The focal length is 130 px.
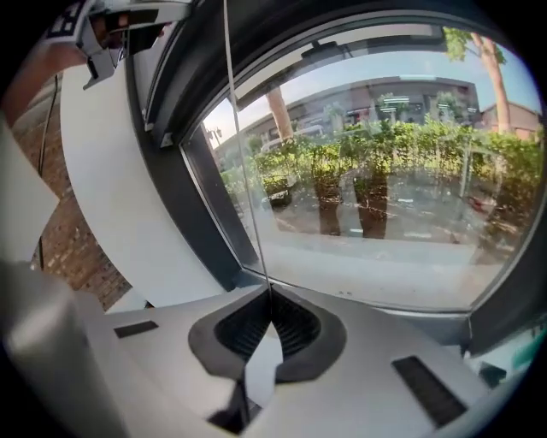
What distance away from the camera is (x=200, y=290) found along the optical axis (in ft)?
1.50

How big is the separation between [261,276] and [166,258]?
361 mm

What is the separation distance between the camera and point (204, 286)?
18.48 inches

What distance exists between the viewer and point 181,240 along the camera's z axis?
400mm

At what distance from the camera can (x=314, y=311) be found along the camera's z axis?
0.209 feet

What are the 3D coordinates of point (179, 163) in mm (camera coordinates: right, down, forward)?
(-303, -180, 346)

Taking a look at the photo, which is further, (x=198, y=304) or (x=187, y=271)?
(x=187, y=271)

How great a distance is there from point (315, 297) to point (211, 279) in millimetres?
539

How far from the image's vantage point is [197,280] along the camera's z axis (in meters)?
0.45

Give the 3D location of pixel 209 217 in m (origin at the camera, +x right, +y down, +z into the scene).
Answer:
(-0.235, -0.007, 0.447)

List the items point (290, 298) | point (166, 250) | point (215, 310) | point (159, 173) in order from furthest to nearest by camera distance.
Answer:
point (166, 250), point (159, 173), point (290, 298), point (215, 310)

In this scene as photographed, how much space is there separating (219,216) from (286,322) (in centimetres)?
45.1

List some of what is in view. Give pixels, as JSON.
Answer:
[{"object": "thin cord", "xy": [244, 168]}]

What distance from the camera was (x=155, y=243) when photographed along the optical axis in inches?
13.22

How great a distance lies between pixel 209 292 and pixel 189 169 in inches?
19.44

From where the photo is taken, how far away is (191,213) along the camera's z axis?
39.9 centimetres

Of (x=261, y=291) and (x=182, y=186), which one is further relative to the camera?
(x=182, y=186)

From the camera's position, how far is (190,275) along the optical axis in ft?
1.40
